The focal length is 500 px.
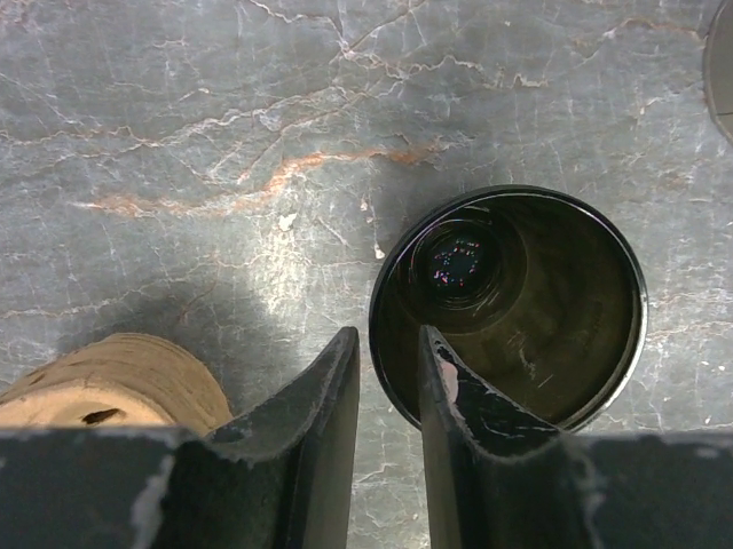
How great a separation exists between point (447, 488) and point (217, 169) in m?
0.20

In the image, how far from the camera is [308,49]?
227 millimetres

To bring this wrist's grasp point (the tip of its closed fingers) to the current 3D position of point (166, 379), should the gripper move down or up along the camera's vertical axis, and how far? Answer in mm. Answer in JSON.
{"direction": "down", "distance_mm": 22}

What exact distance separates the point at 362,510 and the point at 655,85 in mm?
274

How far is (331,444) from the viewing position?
0.08 m

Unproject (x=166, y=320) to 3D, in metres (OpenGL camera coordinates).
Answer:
(-0.102, -0.024, -0.258)

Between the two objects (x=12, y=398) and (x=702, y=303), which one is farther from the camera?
(x=702, y=303)

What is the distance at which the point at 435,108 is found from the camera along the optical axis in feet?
0.76

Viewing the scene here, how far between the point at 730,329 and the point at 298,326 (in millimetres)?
234

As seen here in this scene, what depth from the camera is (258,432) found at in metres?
0.08

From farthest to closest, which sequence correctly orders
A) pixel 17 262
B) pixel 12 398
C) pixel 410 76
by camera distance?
pixel 17 262 → pixel 410 76 → pixel 12 398

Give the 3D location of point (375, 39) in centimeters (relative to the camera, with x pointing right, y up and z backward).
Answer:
(0.4, 10.8, -22.6)

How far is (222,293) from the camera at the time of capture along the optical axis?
0.833 feet

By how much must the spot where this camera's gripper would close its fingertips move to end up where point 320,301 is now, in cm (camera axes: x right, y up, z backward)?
(-3.0, 0.5, -10.6)

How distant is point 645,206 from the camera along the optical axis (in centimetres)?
24.3

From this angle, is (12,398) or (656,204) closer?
(12,398)

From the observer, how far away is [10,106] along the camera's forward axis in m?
0.23

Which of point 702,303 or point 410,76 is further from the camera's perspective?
point 702,303

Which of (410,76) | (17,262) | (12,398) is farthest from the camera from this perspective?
(17,262)

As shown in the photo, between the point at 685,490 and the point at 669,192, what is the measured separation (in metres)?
0.26

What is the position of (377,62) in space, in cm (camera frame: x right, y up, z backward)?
(0.5, 9.8, -22.8)

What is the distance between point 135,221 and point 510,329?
0.18 metres

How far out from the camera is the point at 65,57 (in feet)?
0.75

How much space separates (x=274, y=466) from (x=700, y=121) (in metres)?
0.27

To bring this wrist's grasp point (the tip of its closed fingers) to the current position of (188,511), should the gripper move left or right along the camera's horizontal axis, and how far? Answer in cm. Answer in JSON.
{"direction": "left", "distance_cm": 1.9}

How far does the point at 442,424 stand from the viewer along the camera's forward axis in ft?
0.27

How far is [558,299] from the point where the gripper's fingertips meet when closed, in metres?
0.08
